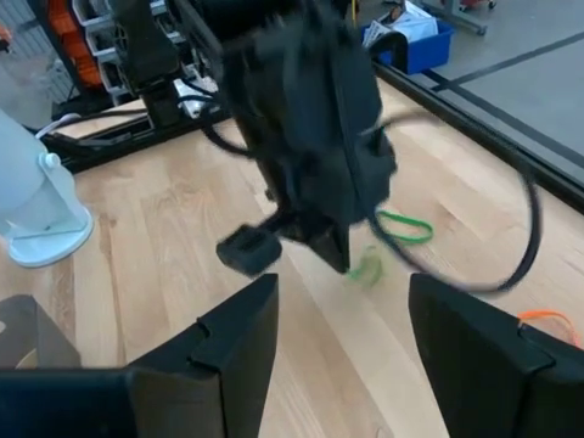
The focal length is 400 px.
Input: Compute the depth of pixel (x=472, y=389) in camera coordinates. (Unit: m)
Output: about 0.073 metres
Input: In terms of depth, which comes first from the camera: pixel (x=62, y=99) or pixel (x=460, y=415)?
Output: pixel (x=460, y=415)
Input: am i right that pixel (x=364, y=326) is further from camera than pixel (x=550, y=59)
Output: no
